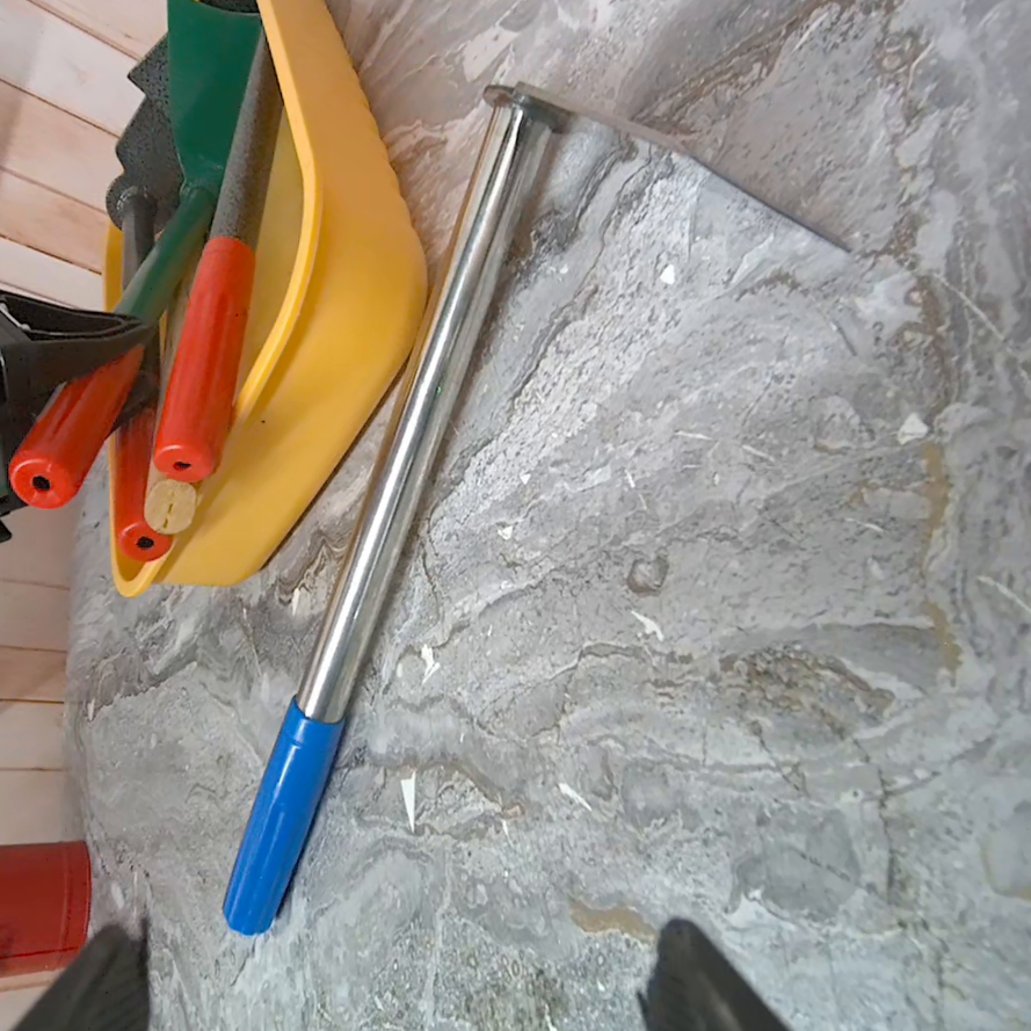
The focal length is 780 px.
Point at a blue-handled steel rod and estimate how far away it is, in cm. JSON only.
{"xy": [386, 514], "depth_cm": 32.1}
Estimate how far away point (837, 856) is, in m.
0.179
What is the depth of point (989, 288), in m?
0.171
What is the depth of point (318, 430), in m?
0.353
